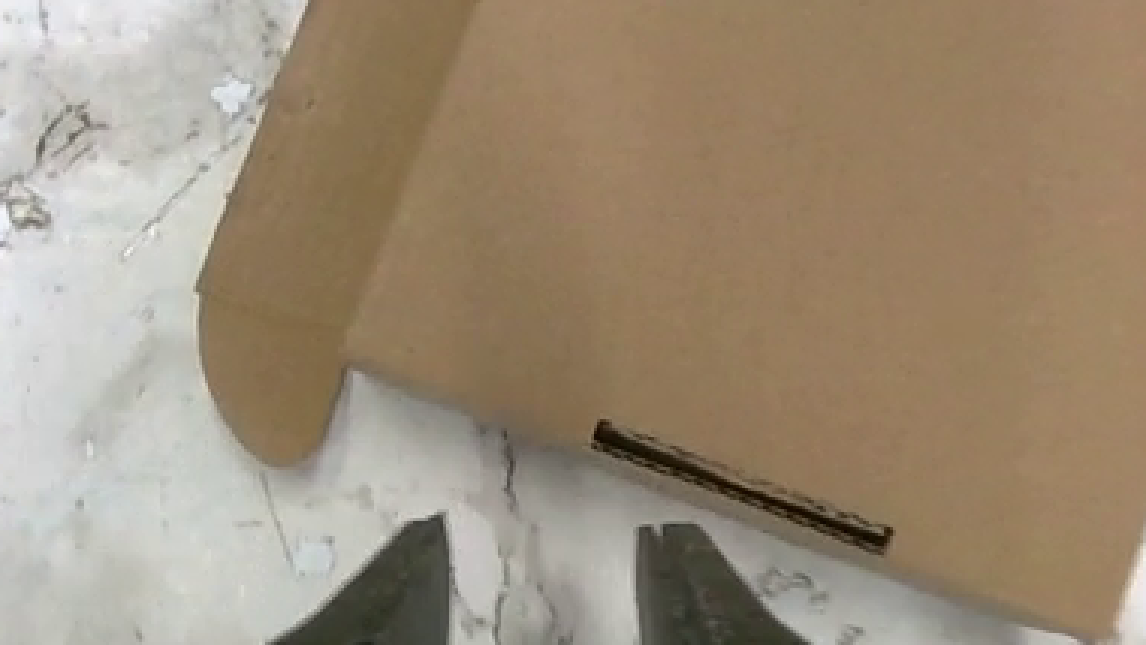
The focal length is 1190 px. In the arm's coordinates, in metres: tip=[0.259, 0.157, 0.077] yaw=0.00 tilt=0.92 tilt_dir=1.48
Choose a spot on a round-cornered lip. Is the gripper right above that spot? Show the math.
Round-cornered lip: pixel (269, 378)
Going straight down, the gripper lands at: (513, 511)
Offset right in the picture ≈ -0.043 m
Offset up in the picture ≈ 0.024 m
Picture right, in the arm's axes = (cos(yaw), sin(yaw)) = (cos(0.00), sin(0.00)) = (1.000, 0.000)
Picture up, in the arm's axes = (-sin(yaw), cos(yaw)) = (0.000, 1.000)
Move = offset right * picture right + offset up * picture up = -0.043 * (1.000, 0.000) + 0.024 * (0.000, 1.000) = (-0.043, 0.024) m
Target = tip + move = (0.259, 0.157) + (-0.043, 0.024) = (0.216, 0.181) m
Distance to move = sqrt((-0.043)^2 + 0.024^2) = 0.049 m
Lined up (within 0.02 m)? 0.049 >= 0.02, so no
